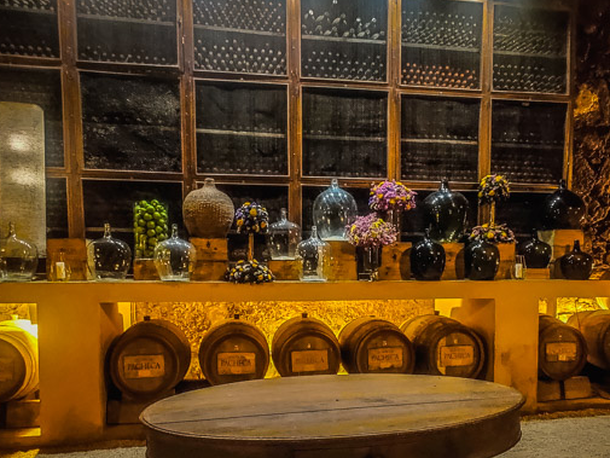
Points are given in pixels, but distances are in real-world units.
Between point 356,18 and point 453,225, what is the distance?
1906 mm

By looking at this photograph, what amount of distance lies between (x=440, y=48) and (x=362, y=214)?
156 centimetres

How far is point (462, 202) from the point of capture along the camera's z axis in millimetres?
3747

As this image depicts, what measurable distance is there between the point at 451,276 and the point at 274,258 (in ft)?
4.20

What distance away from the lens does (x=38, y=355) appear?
9.90ft

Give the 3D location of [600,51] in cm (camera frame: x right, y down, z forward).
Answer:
(264, -156, 455)

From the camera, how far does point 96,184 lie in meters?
3.91

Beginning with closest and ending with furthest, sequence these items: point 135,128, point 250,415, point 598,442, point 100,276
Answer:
point 250,415, point 598,442, point 100,276, point 135,128

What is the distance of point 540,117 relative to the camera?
4476mm

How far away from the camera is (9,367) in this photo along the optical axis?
2.97 metres

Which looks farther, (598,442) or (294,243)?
(294,243)

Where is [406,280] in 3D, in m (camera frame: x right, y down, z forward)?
(0.71, 0.37, 3.43)

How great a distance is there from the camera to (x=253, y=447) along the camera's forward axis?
1.29 m

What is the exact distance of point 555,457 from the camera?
256 cm

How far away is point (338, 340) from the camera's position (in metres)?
3.52

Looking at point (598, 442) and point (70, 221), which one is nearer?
point (598, 442)

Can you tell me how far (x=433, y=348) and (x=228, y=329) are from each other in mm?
1394

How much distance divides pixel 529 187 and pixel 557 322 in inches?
51.1

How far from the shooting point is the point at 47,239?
139 inches

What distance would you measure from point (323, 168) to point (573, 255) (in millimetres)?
2079

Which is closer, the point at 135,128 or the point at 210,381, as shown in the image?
the point at 210,381

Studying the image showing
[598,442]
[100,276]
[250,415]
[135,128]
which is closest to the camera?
[250,415]

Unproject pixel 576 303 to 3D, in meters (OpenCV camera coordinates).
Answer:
(2.49, 0.69, 4.44)
